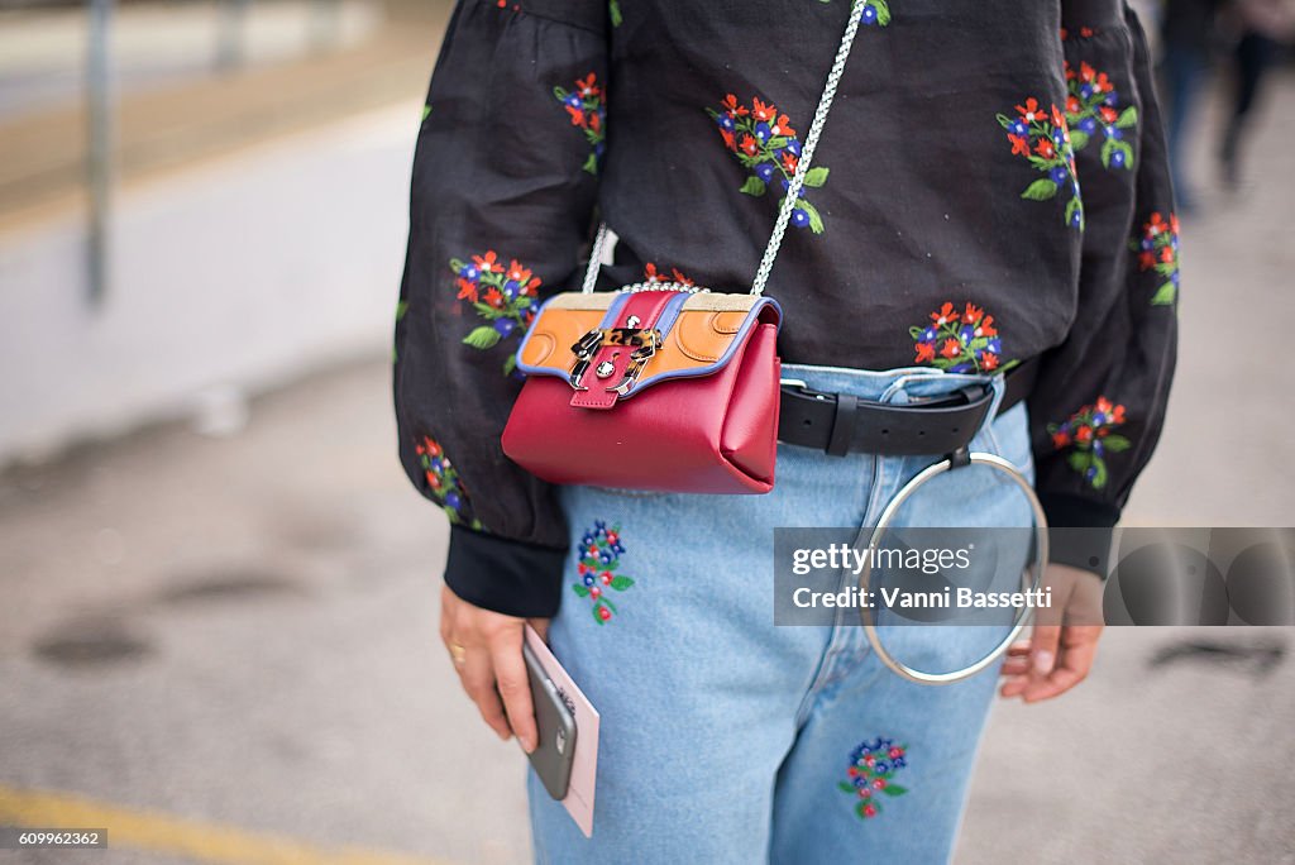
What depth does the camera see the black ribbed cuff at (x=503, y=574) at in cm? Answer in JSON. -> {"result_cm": 119.2}
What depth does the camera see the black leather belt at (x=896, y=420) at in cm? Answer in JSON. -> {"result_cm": 116.5}
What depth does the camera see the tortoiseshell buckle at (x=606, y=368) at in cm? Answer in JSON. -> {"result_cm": 111.1}
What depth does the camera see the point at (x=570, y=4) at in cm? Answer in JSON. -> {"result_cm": 117.1}
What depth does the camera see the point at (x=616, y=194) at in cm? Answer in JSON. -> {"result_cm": 120.6}
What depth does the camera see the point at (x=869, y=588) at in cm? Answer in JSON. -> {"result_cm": 119.1}
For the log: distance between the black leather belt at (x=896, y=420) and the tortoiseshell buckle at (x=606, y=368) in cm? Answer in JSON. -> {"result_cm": 20.1}
